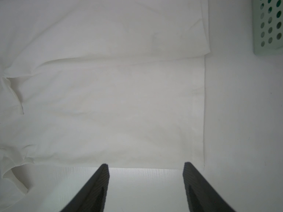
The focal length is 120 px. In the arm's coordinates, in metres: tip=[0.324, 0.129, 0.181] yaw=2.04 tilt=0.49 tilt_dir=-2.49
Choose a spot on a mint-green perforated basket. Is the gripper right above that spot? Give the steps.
Mint-green perforated basket: at (273, 30)
Where the gripper would land: (153, 127)
Gap right in the picture ≈ 0.188 m
Gap up in the picture ≈ 0.156 m
Picture right, in the arm's axes = (cos(yaw), sin(yaw)) = (cos(2.04), sin(2.04)) = (-0.452, 0.892)
Picture up, in the arm's axes = (-sin(yaw), cos(yaw)) = (-0.892, -0.452)
Move = gap right × picture right + gap up × picture up = 0.188 × (-0.452, 0.892) + 0.156 × (-0.892, -0.452) = (-0.224, 0.097) m
Goal = tip + move = (0.324, 0.129) + (-0.224, 0.097) = (0.100, 0.226) m
Distance to move = √((-0.224)² + 0.097²) = 0.244 m
Lined up (within 0.02 m)? 0.244 ≥ 0.02, so no
